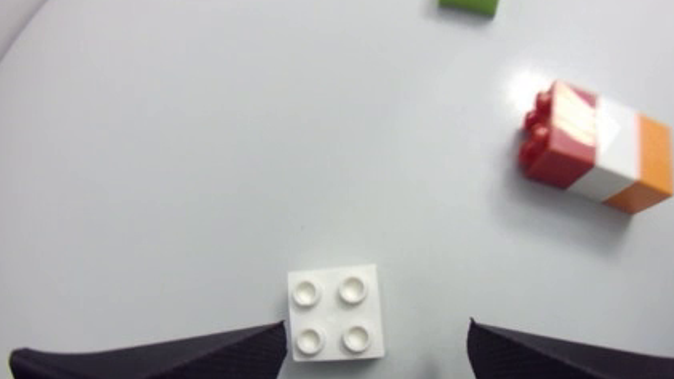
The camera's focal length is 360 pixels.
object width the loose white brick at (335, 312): 3.1 cm.
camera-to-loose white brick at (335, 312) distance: 11.8 cm.
